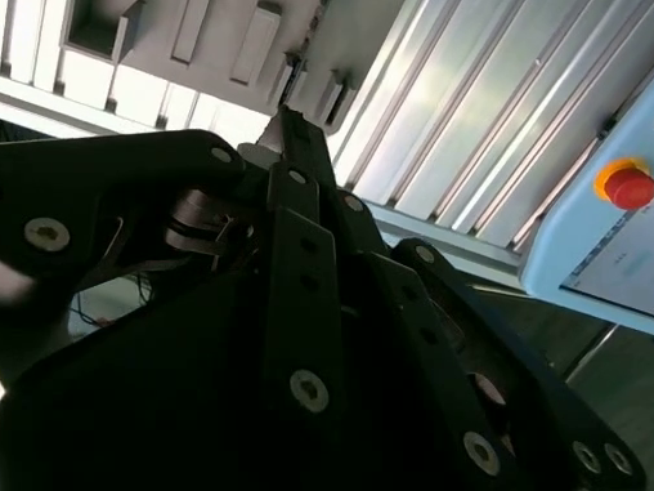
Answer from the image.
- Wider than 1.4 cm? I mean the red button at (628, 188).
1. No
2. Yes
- 2. Yes
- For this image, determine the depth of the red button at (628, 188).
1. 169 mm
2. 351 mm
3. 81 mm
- 2. 351 mm
